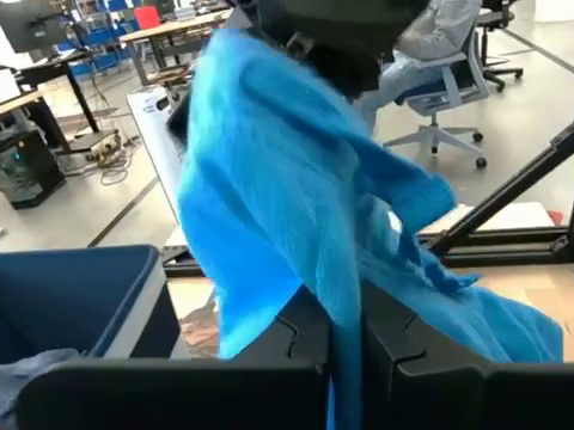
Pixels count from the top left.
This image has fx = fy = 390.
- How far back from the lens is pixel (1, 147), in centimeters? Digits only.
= 313
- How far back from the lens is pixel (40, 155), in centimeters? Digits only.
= 337
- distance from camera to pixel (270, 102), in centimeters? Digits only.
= 10
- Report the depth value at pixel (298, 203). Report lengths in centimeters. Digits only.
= 9
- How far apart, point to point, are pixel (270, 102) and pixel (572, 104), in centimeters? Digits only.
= 345
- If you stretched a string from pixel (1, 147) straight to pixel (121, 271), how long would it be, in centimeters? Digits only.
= 351
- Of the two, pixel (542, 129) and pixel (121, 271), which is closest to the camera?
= pixel (121, 271)
